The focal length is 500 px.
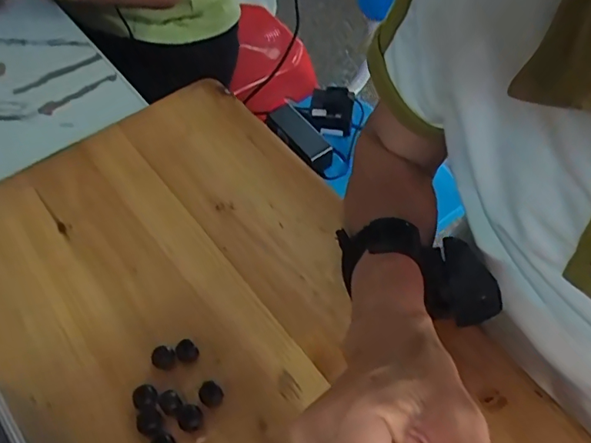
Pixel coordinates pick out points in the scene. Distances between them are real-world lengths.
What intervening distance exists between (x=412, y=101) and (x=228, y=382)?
0.227 meters

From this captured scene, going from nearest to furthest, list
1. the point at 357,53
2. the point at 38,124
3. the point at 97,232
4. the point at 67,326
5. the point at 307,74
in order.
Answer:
the point at 67,326
the point at 97,232
the point at 38,124
the point at 307,74
the point at 357,53

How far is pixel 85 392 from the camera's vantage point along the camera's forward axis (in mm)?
344

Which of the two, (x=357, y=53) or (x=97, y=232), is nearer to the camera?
(x=97, y=232)

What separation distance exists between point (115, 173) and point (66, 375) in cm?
18.0

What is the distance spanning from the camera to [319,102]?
35.66 inches

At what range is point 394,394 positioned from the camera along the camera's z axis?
193 mm

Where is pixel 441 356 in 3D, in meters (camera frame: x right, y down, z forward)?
(0.065, 0.060, 0.221)

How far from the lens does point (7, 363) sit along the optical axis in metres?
0.360

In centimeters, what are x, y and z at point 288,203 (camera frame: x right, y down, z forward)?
(-0.6, -1.5, 42.2)

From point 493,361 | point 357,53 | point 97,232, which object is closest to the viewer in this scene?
point 493,361

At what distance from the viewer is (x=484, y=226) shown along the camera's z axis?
0.349 metres

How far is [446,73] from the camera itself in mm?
283

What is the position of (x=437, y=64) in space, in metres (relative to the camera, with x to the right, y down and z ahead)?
(0.083, -0.092, 0.291)

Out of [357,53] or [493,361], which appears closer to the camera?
[493,361]

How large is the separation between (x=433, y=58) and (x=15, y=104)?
18.63 inches

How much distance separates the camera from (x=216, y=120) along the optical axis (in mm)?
489

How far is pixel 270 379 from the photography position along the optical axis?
0.341m

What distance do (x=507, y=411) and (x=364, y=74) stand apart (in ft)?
2.634

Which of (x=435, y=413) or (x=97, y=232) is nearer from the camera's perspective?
(x=435, y=413)

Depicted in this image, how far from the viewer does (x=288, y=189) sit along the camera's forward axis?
43.0 centimetres

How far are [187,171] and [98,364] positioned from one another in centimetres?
18.5

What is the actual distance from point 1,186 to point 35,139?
0.136 m
